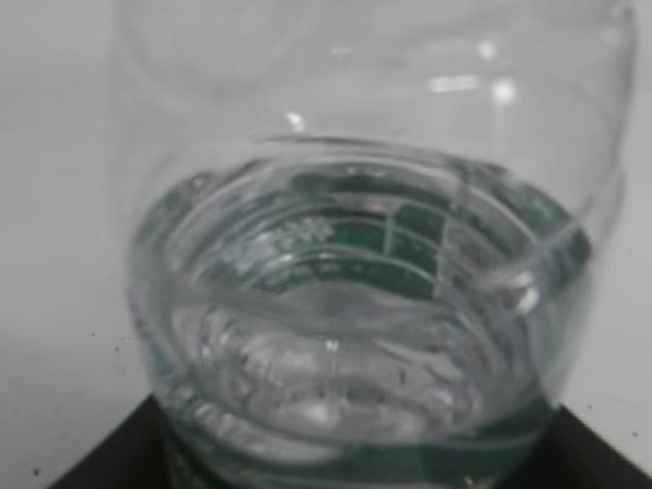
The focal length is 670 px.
**Which one is closer up, the bottle at pixel (360, 273) or the spot at pixel (403, 58)?**
The bottle at pixel (360, 273)

**How far away does the spot at pixel (649, 115) sit from the point where this was shot? [centimeters]**
About 30 centimetres

**Which has the lower depth value, the spot at pixel (2, 335) or the spot at pixel (567, 473)?**
The spot at pixel (567, 473)

**What distance separates the spot at pixel (305, 333) from the camera? [centimeters]**
About 18 centimetres

**Tell me which of the spot at pixel (82, 404) and the spot at pixel (645, 105) sits nearer to the lens.**
The spot at pixel (82, 404)

**What's the spatial distance between the spot at pixel (82, 404) and the spot at pixel (567, 473)? [centimeters]**
About 13 centimetres

